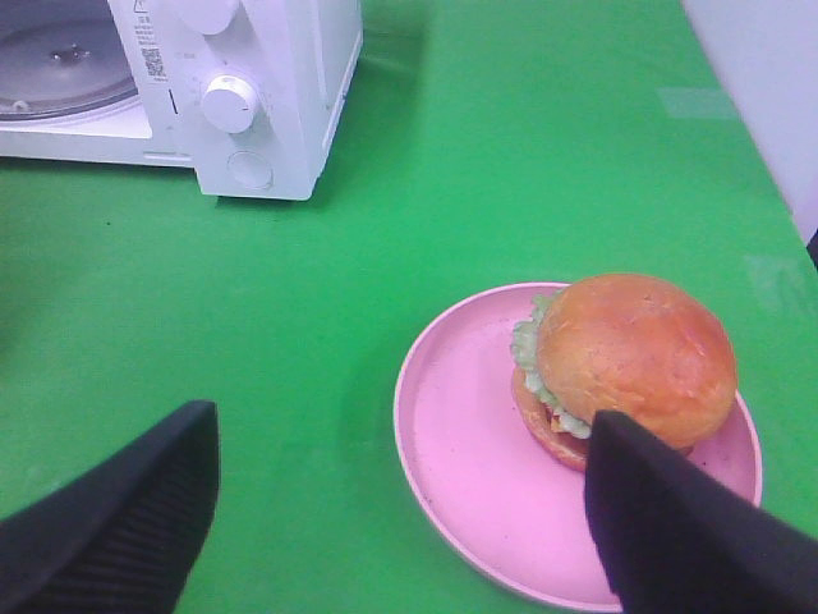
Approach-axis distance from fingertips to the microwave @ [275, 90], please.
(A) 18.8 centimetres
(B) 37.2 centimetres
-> (B)
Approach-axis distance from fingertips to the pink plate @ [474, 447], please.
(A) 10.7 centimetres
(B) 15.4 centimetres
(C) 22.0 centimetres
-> (C)
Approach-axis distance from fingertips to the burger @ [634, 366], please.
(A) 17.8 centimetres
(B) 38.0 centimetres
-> (A)
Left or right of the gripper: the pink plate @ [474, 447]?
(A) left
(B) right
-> (B)
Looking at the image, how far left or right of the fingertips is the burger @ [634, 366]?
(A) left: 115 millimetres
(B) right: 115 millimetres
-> (B)
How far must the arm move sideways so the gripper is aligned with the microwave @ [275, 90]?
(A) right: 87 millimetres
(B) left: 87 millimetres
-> (B)
